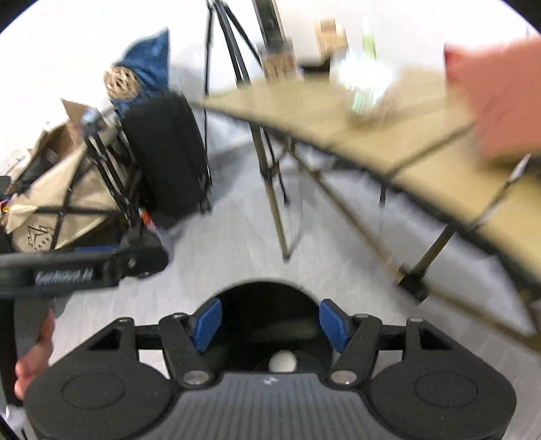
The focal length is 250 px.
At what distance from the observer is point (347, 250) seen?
2.413 ft

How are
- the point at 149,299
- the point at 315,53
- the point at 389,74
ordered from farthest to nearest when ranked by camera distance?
the point at 315,53 → the point at 149,299 → the point at 389,74

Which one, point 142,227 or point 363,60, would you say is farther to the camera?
point 142,227

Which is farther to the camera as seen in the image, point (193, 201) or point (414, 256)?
point (193, 201)

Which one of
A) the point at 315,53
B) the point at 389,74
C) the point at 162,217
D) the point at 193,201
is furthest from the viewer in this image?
the point at 315,53

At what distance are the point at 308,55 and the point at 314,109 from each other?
107.94 inches

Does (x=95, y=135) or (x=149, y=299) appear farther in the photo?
(x=149, y=299)

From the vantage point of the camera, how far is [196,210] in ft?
3.50

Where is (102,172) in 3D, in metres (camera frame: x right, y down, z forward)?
(-0.501, -0.213, 0.605)

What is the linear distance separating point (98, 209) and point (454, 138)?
887 millimetres

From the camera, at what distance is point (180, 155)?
2.823ft

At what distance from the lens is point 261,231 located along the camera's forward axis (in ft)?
2.93

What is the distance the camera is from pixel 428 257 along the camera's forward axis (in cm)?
27.7

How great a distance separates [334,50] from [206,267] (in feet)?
2.55

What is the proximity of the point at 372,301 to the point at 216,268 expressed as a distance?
494mm

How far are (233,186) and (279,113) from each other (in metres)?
0.94

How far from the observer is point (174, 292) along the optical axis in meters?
0.78

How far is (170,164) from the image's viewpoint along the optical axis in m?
0.86

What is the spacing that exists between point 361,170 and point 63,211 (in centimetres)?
86.6

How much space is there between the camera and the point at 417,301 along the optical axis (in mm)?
263

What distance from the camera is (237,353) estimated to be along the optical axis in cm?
47.2

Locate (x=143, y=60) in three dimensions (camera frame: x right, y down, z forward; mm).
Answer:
(-517, -742, 712)

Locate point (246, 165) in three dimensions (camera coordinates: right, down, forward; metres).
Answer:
(-0.133, -0.427, 1.307)
